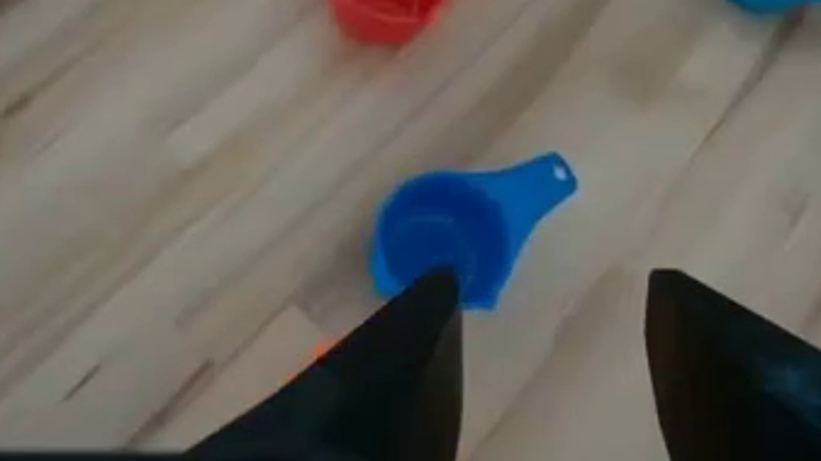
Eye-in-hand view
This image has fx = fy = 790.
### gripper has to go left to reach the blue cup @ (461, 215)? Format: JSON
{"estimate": true}

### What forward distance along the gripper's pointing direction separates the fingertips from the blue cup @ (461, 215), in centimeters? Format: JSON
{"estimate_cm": 34.1}

